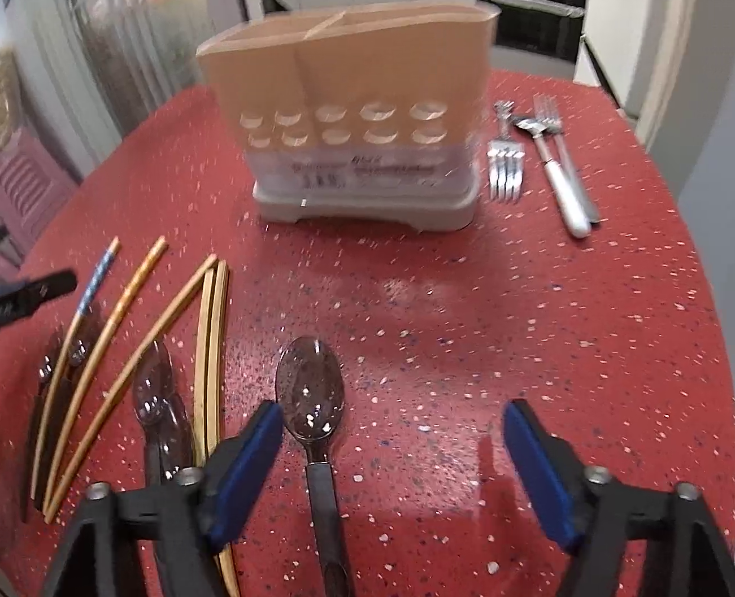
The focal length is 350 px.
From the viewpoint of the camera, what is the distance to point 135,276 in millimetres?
224

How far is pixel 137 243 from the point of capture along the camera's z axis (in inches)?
10.19

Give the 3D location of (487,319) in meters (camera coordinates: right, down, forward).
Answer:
(0.063, 0.011, 0.174)

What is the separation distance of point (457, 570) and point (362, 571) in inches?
1.56

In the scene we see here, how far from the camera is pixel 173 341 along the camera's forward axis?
0.19 m

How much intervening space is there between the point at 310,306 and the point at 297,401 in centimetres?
6.1

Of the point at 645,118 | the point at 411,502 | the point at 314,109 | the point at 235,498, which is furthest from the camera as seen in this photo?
the point at 645,118

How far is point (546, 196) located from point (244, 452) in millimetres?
246

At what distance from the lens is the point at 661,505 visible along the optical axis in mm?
49

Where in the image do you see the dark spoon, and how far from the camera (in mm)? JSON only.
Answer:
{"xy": [320, 427], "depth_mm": 143}

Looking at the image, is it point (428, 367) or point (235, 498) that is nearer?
point (235, 498)

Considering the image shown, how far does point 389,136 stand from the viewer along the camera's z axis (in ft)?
0.55

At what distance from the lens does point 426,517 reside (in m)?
0.12

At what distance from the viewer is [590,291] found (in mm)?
175

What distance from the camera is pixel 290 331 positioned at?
0.19 meters

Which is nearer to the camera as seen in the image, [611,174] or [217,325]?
[217,325]

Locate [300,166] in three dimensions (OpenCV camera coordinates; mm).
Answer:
(-40, -79, 195)

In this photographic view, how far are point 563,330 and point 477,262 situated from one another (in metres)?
0.06
